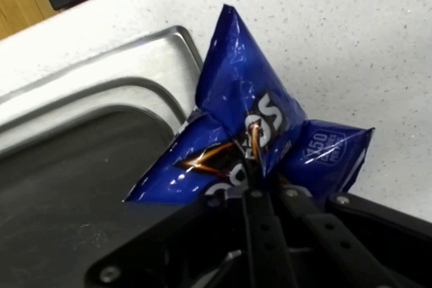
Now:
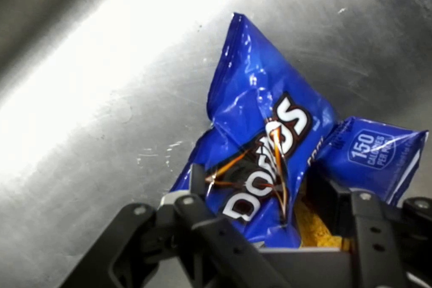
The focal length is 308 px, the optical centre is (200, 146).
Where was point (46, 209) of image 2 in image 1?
[6, 241]
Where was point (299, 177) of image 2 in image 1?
moved
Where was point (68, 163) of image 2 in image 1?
[26, 222]
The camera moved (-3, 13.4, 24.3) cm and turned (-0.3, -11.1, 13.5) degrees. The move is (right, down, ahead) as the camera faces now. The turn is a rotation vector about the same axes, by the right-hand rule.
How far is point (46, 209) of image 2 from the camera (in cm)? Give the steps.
Same point in image 1: (6, 241)
Lens distortion: small
Corrected for the turn = (6, 241) rotated by (0.3, 11.1, -13.5) degrees = (105, 263)
Disparity in x = 105 - 46 = 59 px
Pixels from centre = 105 - 200 = -95 px
Depth = (focal length * move right - pixels from centre * move ahead) / disparity = (308 * (-3) - (-95) * 24.3) / 59 = (-924 - (-2308.5)) / 59 = 1384.5 / 59 = 23.5 cm
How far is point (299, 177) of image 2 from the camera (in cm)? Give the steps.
Same point in image 1: it moved, so can't triangulate
Depth by eye ≈ 14.7 cm
